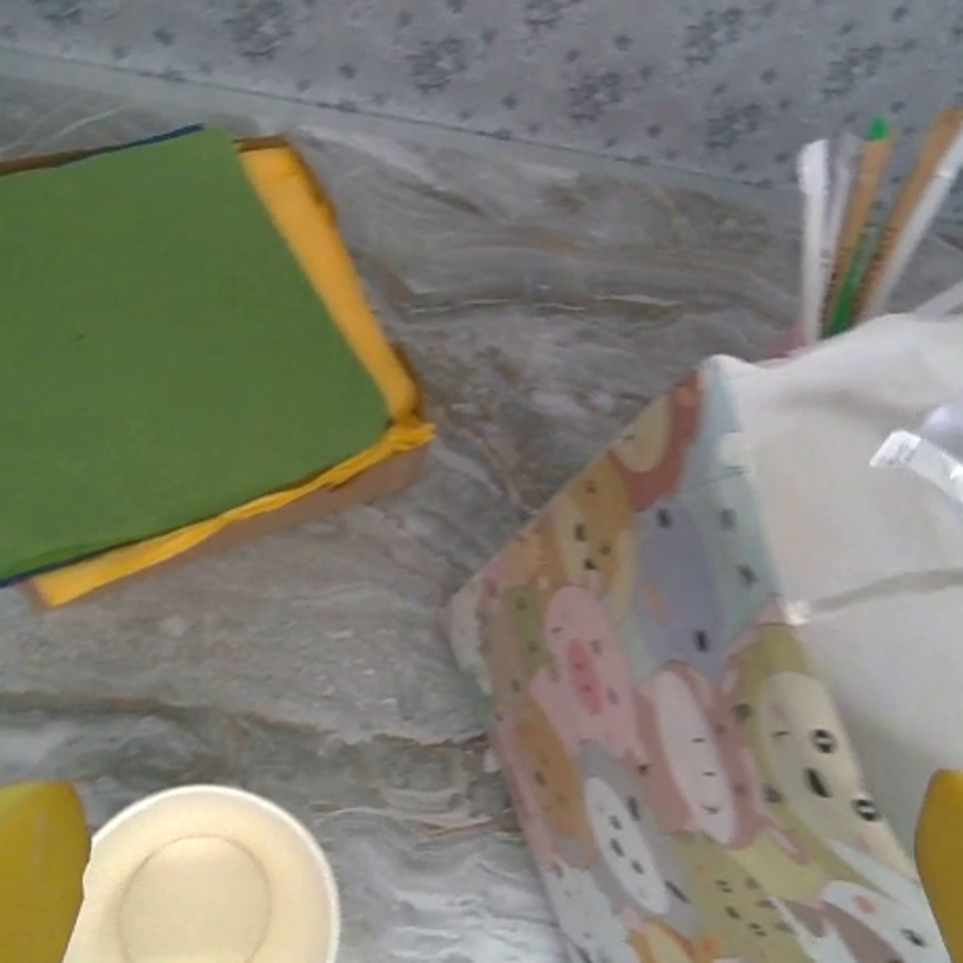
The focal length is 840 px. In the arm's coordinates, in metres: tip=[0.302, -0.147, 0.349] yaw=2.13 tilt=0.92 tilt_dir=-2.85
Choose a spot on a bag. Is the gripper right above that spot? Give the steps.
Bag: at (732, 652)
Where the gripper would land: (287, 867)
Offset right in the image ≈ 0.095 m
Offset up in the image ≈ 0.049 m
Image right, in the arm's axes = (cos(yaw), sin(yaw)) = (cos(2.13), sin(2.13)) = (-0.531, 0.848)
Image up, in the arm's axes = (-sin(yaw), cos(yaw)) = (-0.848, -0.531)
Move = offset right × image right + offset up × image up = 0.095 × (-0.531, 0.848) + 0.049 × (-0.848, -0.531) = (-0.092, 0.055) m
Target = tip + move = (0.302, -0.147) + (-0.092, 0.055) = (0.210, -0.092) m
Distance to move = √((-0.092)² + 0.055²) = 0.107 m
Lined up (within 0.02 m)? 0.107 ≥ 0.02, so no
